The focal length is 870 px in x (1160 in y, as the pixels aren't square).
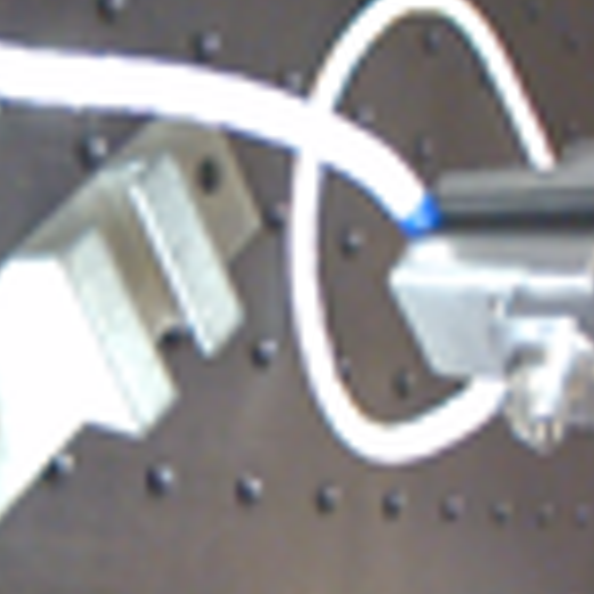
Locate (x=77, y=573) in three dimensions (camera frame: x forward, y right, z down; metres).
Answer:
(0.174, -0.046, 0.044)

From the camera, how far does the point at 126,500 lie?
181 millimetres

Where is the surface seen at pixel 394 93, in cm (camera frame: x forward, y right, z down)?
(23.3, 2.7, -4.1)

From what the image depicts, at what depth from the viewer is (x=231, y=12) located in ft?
0.650

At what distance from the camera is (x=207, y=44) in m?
0.196

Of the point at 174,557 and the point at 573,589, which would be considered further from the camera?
the point at 573,589

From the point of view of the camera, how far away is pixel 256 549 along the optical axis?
0.667ft

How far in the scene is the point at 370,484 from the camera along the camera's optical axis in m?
0.227

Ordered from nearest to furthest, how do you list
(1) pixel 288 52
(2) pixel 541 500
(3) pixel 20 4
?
(3) pixel 20 4 → (1) pixel 288 52 → (2) pixel 541 500

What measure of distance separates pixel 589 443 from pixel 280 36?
0.166 m

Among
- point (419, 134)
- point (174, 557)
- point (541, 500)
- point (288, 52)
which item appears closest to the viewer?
point (174, 557)

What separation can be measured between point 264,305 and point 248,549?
4.4 cm

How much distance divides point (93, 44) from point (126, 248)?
34 millimetres

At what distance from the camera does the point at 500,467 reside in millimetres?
263

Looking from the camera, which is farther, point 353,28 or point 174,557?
point 353,28

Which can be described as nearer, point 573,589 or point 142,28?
point 142,28

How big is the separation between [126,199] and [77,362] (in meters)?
0.028

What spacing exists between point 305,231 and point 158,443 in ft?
0.172

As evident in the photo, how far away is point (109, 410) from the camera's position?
0.522 feet

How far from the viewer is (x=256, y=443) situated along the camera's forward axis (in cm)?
20.3

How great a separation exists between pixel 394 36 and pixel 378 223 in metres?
0.040

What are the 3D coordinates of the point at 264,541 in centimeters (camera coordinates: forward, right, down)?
(20.5, -0.8, 4.4)

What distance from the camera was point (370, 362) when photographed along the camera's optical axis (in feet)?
0.742
